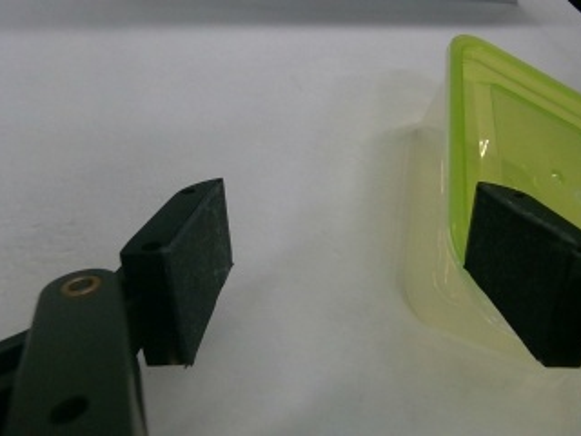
What depth does the camera see pixel 209,71 at? Answer in centimeters.
Close to 19 cm.
Taking 6.2 cm as the threshold, is pixel 293,267 beyond it from the camera? (Y/N)
Y
what is distance of pixel 334,331 to the camera
Answer in centimeters.
14 cm.
